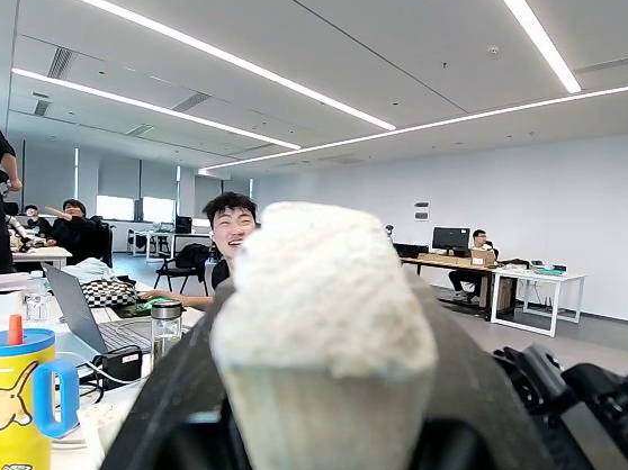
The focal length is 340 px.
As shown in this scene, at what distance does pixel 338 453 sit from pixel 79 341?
1.154 m

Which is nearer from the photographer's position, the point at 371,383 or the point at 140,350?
the point at 371,383

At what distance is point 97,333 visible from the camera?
32.90 inches

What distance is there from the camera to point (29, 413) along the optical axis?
0.432m

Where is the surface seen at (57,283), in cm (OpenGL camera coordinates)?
(-69.6, -13.4, -94.3)

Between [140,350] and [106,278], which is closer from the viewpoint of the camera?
[140,350]

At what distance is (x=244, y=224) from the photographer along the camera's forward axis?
1182mm

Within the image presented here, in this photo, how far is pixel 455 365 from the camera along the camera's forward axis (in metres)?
0.059

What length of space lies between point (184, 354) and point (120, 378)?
819 mm

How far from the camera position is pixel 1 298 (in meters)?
1.163

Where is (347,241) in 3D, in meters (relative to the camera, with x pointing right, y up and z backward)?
(0.007, -0.001, -0.073)

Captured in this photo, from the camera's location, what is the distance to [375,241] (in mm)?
76

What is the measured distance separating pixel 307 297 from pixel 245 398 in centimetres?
1.9

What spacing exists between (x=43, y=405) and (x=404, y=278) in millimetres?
559

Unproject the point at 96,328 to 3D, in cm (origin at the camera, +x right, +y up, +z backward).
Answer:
(-52.5, -22.8, -83.1)

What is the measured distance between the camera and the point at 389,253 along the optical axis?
0.242 feet

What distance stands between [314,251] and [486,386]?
0.039 m

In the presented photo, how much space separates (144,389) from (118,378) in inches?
32.00

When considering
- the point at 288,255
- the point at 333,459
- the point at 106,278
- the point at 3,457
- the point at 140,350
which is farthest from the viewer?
the point at 106,278

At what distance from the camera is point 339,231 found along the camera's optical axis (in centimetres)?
7.6

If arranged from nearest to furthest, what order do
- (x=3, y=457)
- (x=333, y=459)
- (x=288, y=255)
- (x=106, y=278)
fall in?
(x=333, y=459), (x=288, y=255), (x=3, y=457), (x=106, y=278)

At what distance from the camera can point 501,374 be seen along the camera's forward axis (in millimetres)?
59

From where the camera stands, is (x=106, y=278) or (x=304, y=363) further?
(x=106, y=278)
